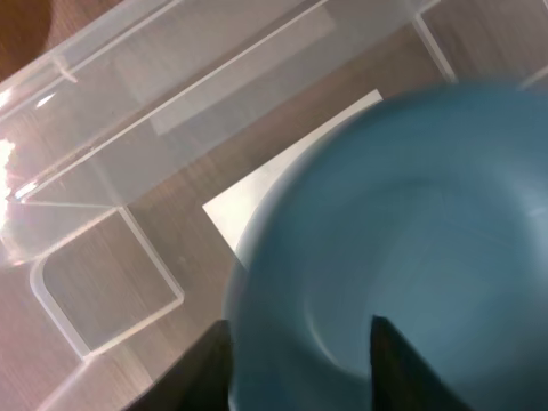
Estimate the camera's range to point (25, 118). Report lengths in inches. It's about 9.1 in away.
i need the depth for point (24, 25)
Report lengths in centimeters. It's 22.6 cm away.
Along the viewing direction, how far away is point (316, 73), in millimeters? Roughly 223 mm.
